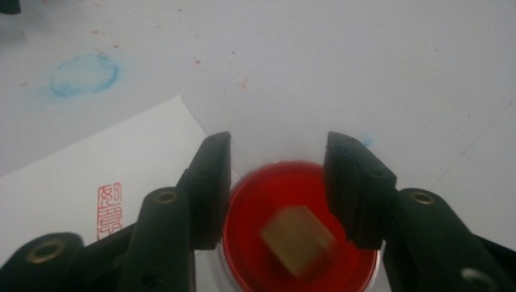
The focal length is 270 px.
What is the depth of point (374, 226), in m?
0.077
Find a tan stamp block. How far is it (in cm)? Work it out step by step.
Pixel: (298, 240)
Edge pixels: (276, 213), (318, 262)
Span in pixels = √((318 − 276)² + (262 − 213)²) = 65 px
True span ≈ 2.9 cm
Depth = focal length × true span ÷ span in pixels = 270 × 2.9 ÷ 65 = 12.0 cm
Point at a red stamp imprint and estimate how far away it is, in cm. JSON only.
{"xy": [110, 211], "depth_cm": 14.5}
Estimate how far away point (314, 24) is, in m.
0.240
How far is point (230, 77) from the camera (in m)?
0.202
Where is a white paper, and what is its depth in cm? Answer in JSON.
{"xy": [91, 177], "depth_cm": 15.6}
